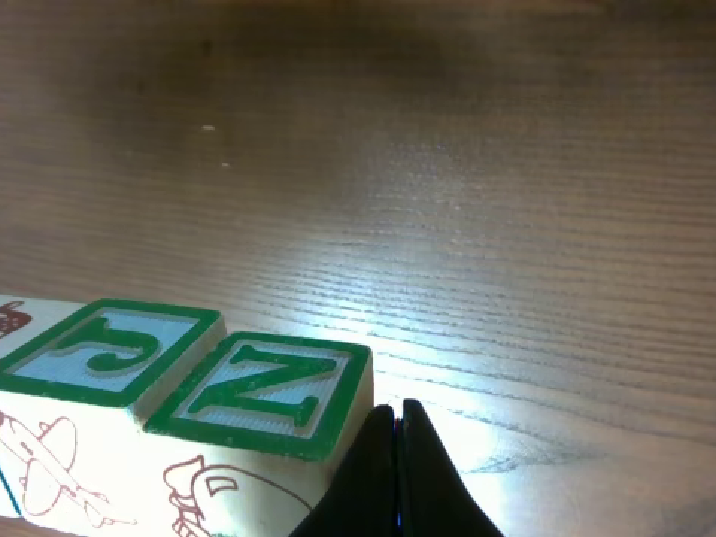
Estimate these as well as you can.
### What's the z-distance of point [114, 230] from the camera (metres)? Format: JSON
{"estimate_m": 0.243}

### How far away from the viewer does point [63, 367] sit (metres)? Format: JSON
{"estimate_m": 0.095}

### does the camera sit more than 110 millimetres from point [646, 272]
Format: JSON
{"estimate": true}

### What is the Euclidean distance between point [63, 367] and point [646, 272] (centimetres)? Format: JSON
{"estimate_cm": 19.6}

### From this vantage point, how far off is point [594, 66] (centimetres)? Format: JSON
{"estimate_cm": 17.8}

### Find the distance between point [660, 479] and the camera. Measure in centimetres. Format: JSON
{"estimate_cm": 20.3}

